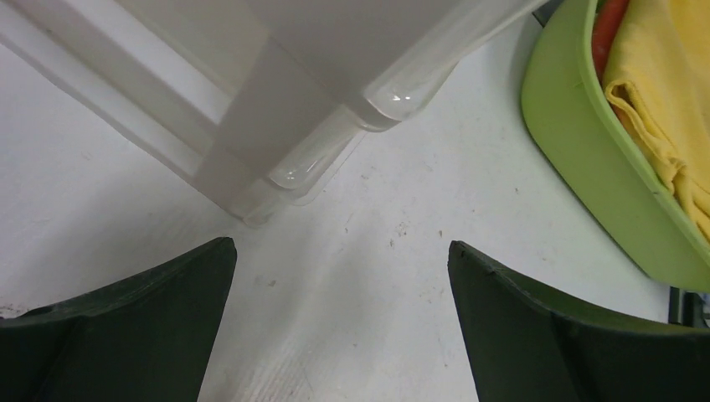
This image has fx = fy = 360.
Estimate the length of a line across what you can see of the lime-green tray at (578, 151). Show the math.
Physical size ≈ 30.7 cm
Opposite edges: (545, 28), (662, 283)
Size in the image = √((662 − 545)² + (283 − 28)²) = 281 px
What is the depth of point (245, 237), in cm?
19.4
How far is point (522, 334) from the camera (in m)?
0.084
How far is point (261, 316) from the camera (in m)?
0.190
